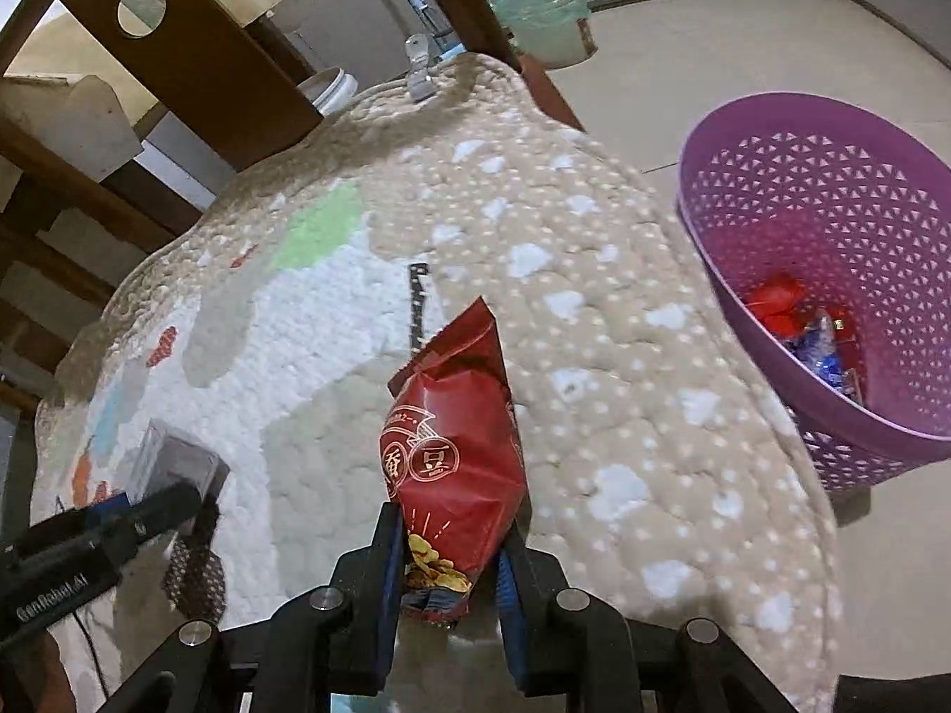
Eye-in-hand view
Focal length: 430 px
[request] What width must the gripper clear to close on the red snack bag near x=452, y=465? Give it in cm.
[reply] Approximately 3.5 cm
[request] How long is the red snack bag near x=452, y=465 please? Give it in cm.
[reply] Approximately 6.7 cm
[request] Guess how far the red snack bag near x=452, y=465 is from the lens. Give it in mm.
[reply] Approximately 101 mm
